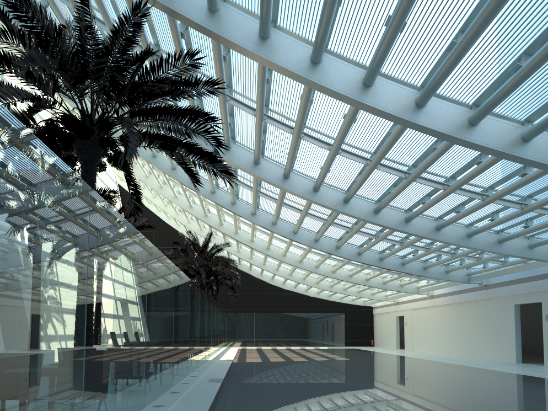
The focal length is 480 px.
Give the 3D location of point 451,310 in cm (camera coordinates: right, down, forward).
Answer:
(897, 525, 2365)

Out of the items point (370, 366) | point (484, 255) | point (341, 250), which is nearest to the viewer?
point (370, 366)

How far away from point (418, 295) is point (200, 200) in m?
14.2

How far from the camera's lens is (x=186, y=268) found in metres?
28.2

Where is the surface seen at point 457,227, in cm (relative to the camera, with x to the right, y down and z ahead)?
(546, 65, 1442)

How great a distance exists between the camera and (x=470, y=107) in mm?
8749

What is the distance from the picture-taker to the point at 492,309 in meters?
19.7

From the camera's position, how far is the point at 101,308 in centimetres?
515

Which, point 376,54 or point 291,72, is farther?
point 291,72

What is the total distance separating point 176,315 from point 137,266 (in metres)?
4.02

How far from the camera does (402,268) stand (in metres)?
20.2

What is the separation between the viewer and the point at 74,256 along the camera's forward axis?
4.43m

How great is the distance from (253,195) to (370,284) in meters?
11.3

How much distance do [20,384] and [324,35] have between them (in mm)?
6515

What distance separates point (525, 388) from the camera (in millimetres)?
10107

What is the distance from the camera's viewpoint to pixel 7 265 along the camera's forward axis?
125 inches

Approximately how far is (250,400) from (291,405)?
920 millimetres

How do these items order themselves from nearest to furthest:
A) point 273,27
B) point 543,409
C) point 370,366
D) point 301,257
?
point 543,409, point 273,27, point 370,366, point 301,257

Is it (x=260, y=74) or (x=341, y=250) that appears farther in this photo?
(x=341, y=250)

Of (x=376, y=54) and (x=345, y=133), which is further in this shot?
(x=345, y=133)

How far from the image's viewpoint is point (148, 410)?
686cm

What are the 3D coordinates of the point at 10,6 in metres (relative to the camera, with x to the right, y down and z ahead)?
(-3.73, -2.76, 7.46)

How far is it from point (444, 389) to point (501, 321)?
34.6 feet
